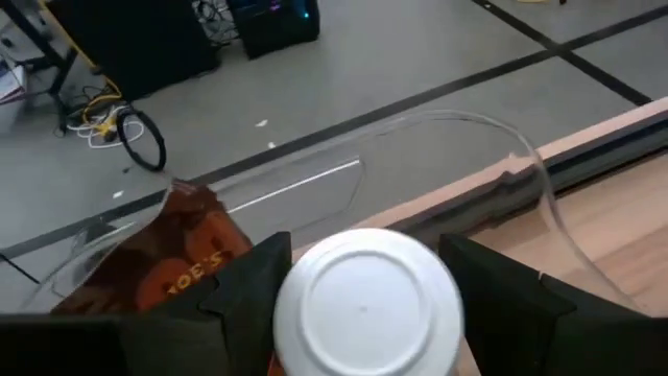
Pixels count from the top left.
Counting the orange packet at pixel x=179, y=256 and the round white lid at pixel x=364, y=303, how many lie further left in the image than the round white lid at pixel x=364, y=303: none or one? one
Going to the round white lid at pixel x=364, y=303 after the orange packet at pixel x=179, y=256, would the gripper head right or left? right
